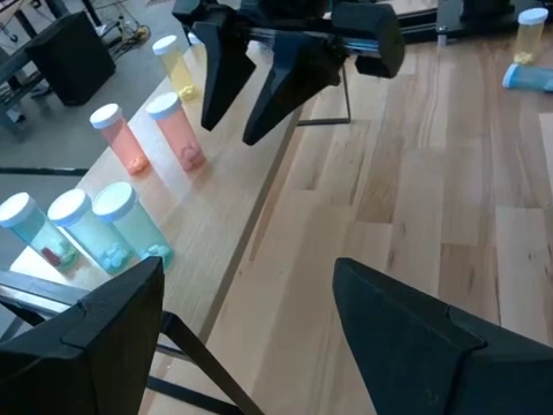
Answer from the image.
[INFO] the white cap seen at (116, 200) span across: 26 millimeters.
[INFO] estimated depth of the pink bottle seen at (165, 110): 279 millimeters.
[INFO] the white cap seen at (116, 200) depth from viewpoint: 222 millimeters.
